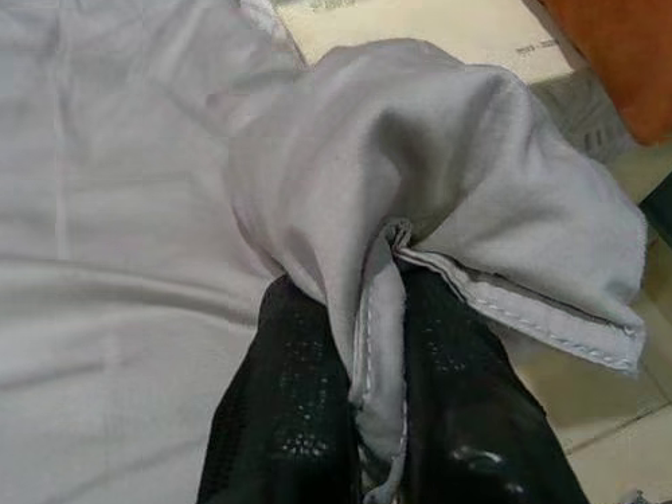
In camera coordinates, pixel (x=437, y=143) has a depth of 9 cm.
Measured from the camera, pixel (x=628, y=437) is 77 cm away.
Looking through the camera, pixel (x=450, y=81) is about 8 cm away.
